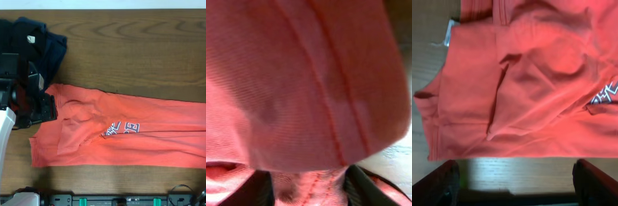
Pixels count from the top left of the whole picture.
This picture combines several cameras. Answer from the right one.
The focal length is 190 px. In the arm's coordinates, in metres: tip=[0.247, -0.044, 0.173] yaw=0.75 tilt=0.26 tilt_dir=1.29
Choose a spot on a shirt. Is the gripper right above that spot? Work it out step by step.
Shirt: pixel (562, 86)
Spot straight below the gripper: (488, 87)
Error right in the image ≈ 0.109 m
Error up in the image ≈ 0.000 m
Image right, in the arm's axes = (cos(yaw), sin(yaw)) = (cos(0.75), sin(0.75)) = (0.732, 0.682)
Image up, in the arm's axes = (-sin(yaw), cos(yaw)) = (-0.682, 0.732)
Move = error right * image right + error up * image up = 0.109 * (0.732, 0.682) + 0.000 * (-0.682, 0.732) = (0.080, 0.074) m
New position = tip + move = (0.247, -0.044) + (0.080, 0.074) = (0.327, 0.030) m
Length of the move = sqrt(0.080^2 + 0.074^2) = 0.109 m
Lined up (within 0.02 m)? 0.109 >= 0.02, so no
